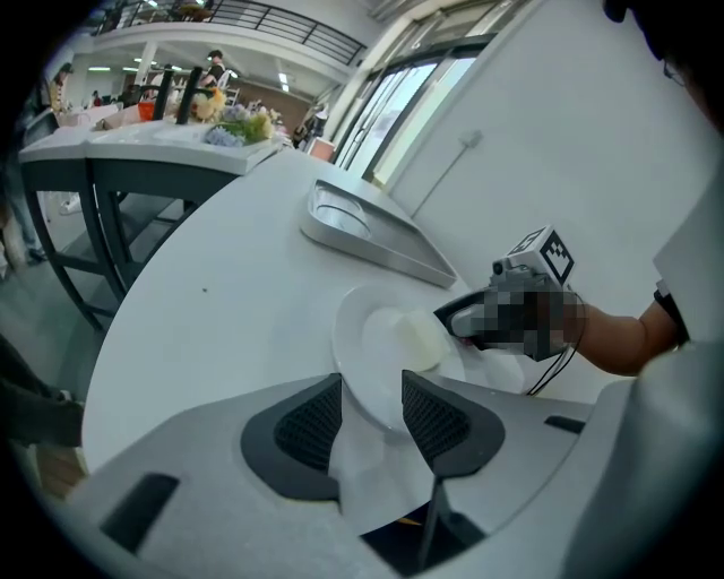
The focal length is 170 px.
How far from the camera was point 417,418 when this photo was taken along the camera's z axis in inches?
3.48

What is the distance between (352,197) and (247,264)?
1.038 ft

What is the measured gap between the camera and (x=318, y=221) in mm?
207

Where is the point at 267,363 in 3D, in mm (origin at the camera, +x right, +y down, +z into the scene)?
(-67, 51, 100)

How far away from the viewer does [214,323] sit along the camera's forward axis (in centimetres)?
9.6

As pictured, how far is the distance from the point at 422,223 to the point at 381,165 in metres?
1.397

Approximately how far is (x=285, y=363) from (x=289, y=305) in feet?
0.170

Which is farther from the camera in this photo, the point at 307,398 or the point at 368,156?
the point at 368,156

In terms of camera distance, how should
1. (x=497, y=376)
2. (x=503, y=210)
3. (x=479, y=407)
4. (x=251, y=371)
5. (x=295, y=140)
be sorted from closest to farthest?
(x=479, y=407)
(x=251, y=371)
(x=497, y=376)
(x=503, y=210)
(x=295, y=140)

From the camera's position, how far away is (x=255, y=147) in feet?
1.185

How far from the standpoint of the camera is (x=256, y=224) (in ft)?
0.615

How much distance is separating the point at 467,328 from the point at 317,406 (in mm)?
171

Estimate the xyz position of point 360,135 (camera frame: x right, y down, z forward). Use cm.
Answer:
(-9.2, -229.2, 204.1)

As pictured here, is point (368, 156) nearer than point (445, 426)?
No

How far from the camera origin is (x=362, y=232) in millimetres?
304

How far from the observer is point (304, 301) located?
154 mm

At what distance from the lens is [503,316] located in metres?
0.157

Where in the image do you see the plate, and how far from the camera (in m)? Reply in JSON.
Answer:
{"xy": [365, 339], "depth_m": 0.148}
